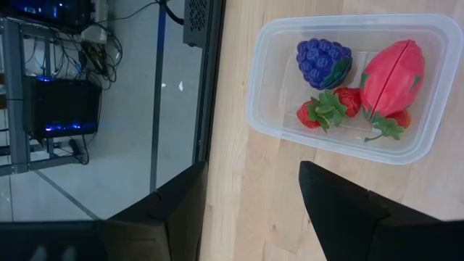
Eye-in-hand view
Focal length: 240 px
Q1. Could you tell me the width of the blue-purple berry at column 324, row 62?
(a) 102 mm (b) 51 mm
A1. b

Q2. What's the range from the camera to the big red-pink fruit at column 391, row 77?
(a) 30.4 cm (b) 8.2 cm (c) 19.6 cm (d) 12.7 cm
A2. c

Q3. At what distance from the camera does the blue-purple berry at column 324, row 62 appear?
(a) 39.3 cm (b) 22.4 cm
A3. b

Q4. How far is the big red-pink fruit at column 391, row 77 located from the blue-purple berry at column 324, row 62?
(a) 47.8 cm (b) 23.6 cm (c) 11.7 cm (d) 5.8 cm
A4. d

